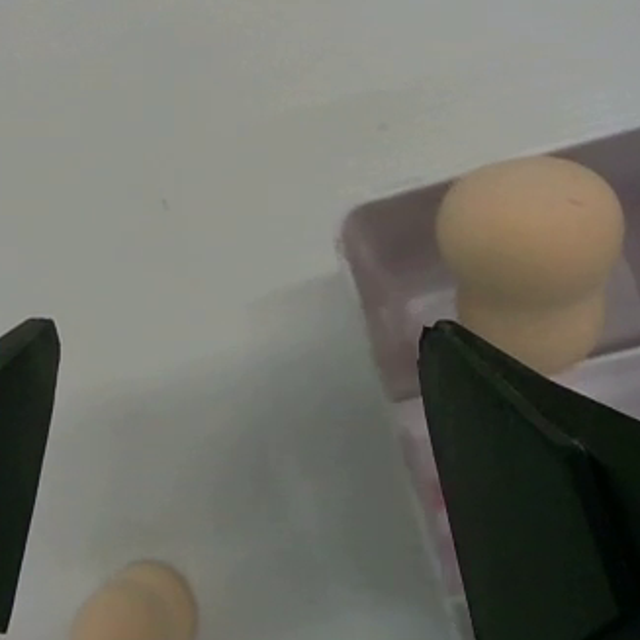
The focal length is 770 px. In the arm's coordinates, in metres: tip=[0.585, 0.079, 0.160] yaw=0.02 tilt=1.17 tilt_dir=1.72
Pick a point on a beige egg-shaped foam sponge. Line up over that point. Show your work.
Beige egg-shaped foam sponge: pixel (134, 627)
Spot straight below the gripper: (365, 398)
Gap right in the picture ≈ -0.079 m
Gap up in the picture ≈ -0.078 m
Picture right, in the arm's axes = (cos(yaw), sin(yaw)) = (cos(0.02), sin(0.02)) = (1.000, 0.020)
Picture up, in the arm's axes = (-sin(yaw), cos(yaw)) = (-0.020, 1.000)
Move = gap right * picture right + gap up * picture up = -0.079 * (1.000, 0.020) + (-0.078) * (-0.020, 1.000) = (-0.077, -0.080) m
Goal = tip + move = (0.585, 0.079) + (-0.077, -0.080) = (0.508, -0.001) m
Length of the move = sqrt((-0.077)^2 + (-0.080)^2) = 0.111 m
Lined up before the move (within 0.02 m)? 0.111 >= 0.02, so no
